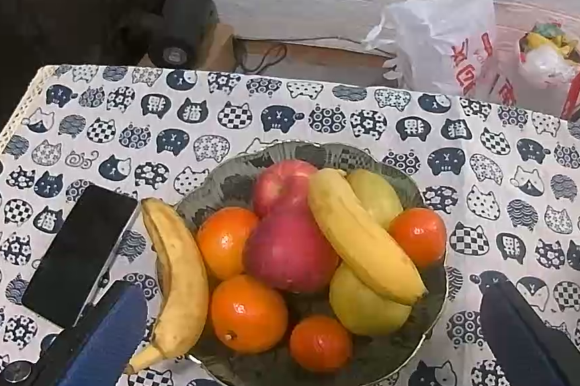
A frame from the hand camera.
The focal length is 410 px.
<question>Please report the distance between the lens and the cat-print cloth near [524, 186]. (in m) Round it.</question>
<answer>0.41 m</answer>
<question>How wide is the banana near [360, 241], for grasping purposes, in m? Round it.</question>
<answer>0.03 m</answer>
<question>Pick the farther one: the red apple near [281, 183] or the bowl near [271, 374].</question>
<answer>The red apple</answer>
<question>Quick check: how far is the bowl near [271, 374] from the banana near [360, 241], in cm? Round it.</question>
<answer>13 cm</answer>
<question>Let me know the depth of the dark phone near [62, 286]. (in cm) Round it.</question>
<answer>34 cm</answer>
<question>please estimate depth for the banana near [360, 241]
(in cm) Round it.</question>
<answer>26 cm</answer>
